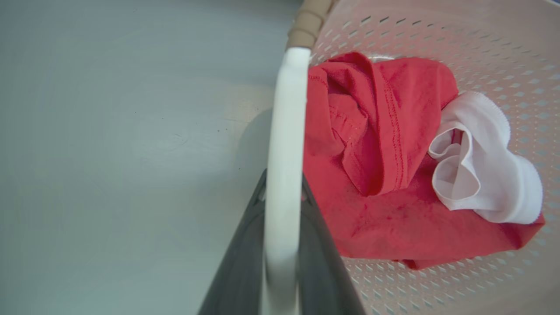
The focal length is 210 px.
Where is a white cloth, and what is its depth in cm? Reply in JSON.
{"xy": [485, 184], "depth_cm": 16.9}
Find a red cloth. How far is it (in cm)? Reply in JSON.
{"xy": [393, 209], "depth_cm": 18.5}
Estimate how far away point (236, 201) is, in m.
0.20
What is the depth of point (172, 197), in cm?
19.1
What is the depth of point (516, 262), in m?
0.20
